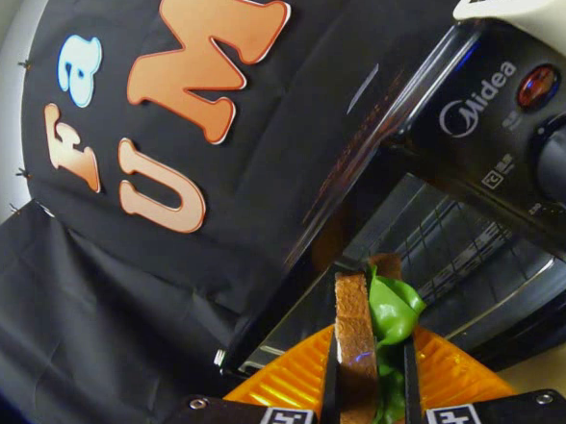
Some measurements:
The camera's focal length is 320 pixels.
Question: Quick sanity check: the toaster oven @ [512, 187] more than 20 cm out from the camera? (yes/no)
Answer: no

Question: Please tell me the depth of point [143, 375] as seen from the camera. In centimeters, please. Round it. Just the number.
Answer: 81

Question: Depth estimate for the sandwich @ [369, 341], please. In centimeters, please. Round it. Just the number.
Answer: 11

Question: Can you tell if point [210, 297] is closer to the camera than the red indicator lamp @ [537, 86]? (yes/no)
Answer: no

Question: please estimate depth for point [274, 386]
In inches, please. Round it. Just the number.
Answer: 4

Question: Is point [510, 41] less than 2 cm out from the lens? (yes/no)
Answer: no

